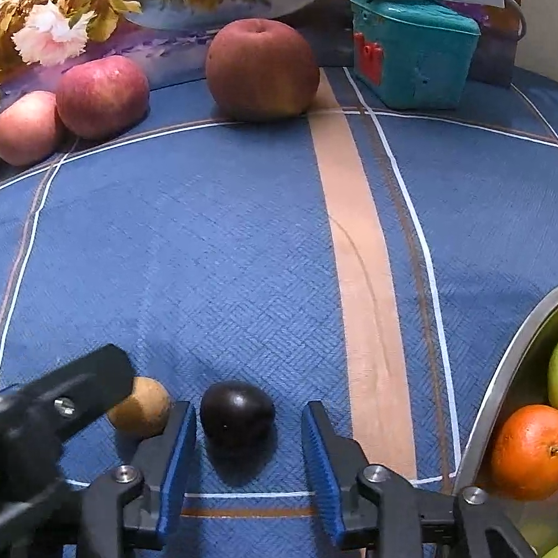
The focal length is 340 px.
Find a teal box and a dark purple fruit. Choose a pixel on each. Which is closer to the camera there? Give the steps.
Teal box: pixel (413, 54), depth ~ 14.9 cm
Dark purple fruit: pixel (237, 414), depth ~ 11.4 cm
Comparison: 11.4 < 14.9
Closer to the camera: dark purple fruit
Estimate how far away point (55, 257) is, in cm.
18.4
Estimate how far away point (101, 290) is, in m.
0.167
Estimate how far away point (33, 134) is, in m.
0.207
